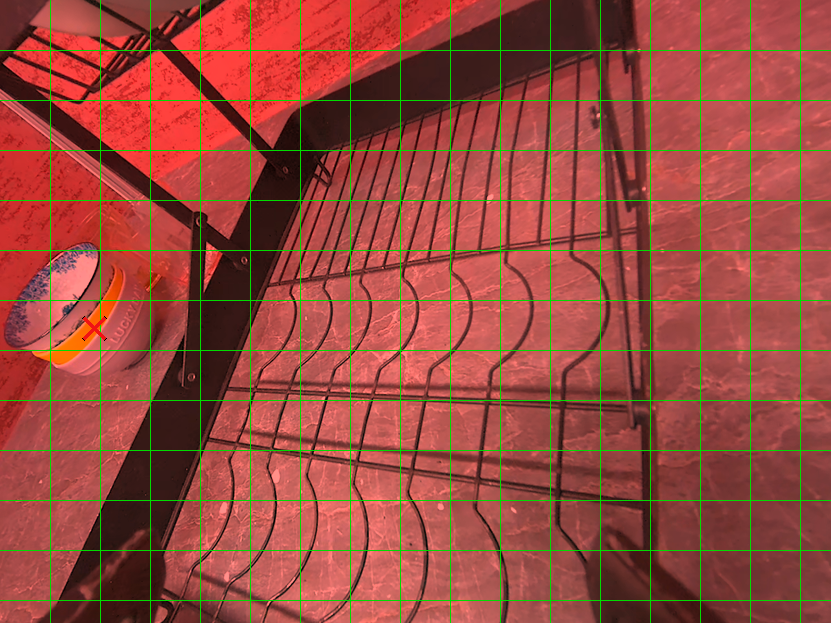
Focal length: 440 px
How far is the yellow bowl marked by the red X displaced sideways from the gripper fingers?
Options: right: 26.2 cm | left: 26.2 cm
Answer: left: 26.2 cm
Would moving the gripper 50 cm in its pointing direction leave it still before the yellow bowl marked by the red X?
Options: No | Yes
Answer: No
